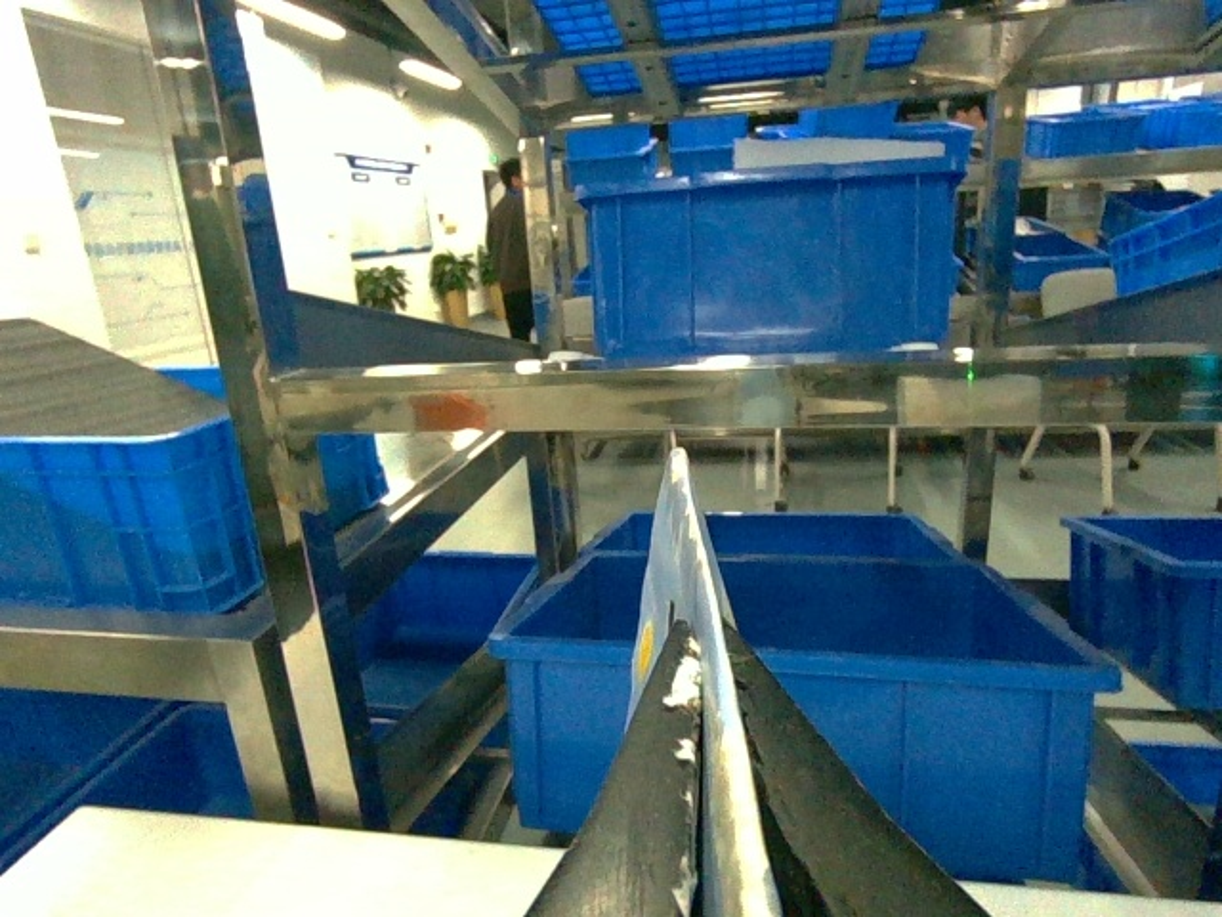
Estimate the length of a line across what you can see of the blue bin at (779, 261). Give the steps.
Physical size ≈ 32.9 cm
Endpoints: (594, 275), (952, 249)
Apparent size = √((952 − 594)² + (275 − 249)²) = 359 px
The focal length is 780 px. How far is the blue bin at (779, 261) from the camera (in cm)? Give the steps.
Distance = focal length × physical size ÷ apparent size = 780 × 32.9 ÷ 359 = 71.5 cm
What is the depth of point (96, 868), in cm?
56.8
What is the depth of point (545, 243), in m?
1.136
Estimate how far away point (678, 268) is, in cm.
73.7
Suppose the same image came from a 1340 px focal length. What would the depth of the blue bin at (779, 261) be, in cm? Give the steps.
Distance = focal length × physical size ÷ apparent size = 1340 × 32.9 ÷ 359 = 122.8 cm
